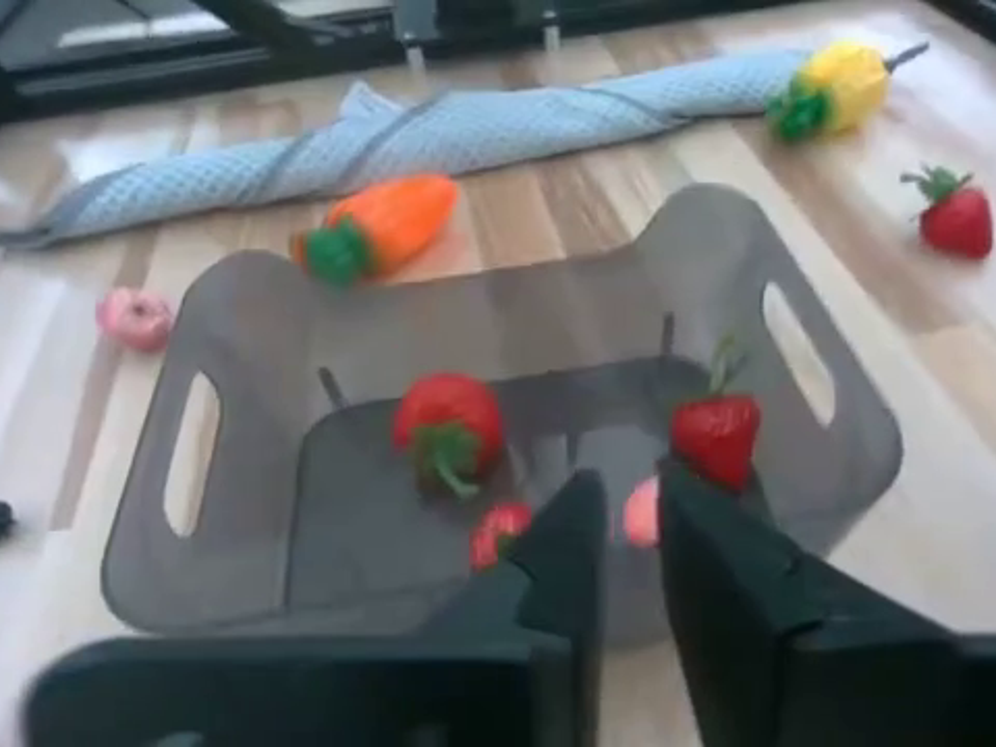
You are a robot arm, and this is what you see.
Q: Would a coin placed midway between the strawberry at [953, 218] and the carrot be on the right of the carrot in the photo?
A: yes
Q: To push the carrot away from the strawberry at [953, 218], which side of the carrot does my hand go on, left or right, from the camera's view?
A: right
